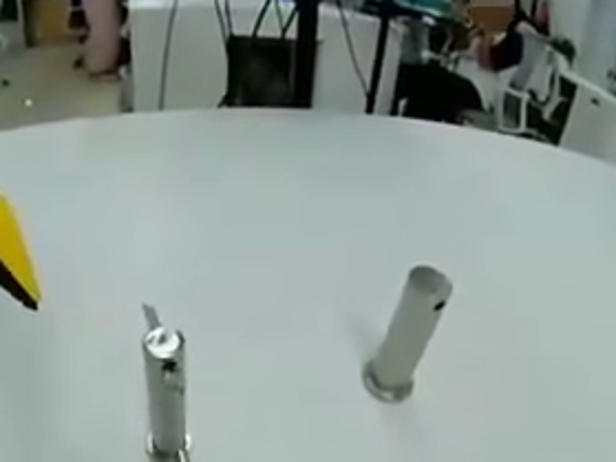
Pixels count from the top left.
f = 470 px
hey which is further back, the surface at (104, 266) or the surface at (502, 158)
surface at (502, 158)
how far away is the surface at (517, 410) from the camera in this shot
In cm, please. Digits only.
22.7
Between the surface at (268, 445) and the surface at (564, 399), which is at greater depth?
surface at (564, 399)
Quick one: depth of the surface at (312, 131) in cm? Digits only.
50.9
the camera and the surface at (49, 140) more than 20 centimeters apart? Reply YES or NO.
YES
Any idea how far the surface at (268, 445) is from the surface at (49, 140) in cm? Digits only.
38.9
